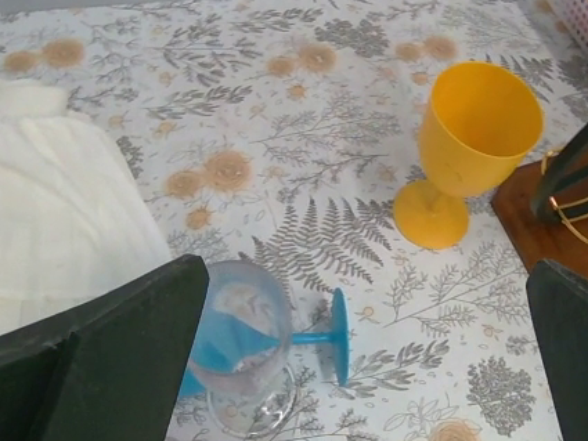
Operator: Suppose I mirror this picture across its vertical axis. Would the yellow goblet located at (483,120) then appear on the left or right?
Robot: left
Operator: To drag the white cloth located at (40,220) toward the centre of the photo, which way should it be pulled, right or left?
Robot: right
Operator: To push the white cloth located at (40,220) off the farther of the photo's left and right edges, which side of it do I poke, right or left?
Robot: left
